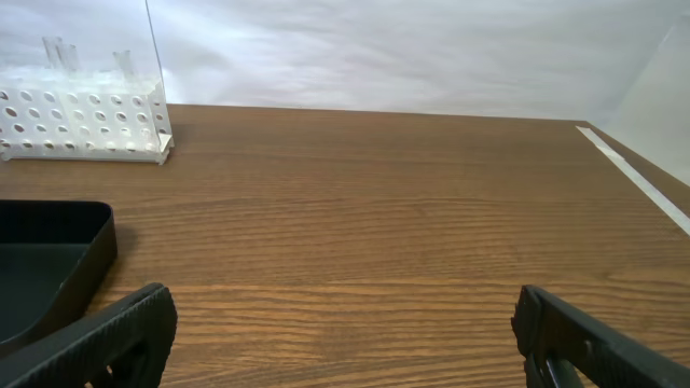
Turned upside down by a half turn, would the image show the rack located at (84, 122) in its right half? Answer: Yes.
If a hand at the photo's centre retreats from the tray located at (43, 259), does it go left or right? Answer: Right.
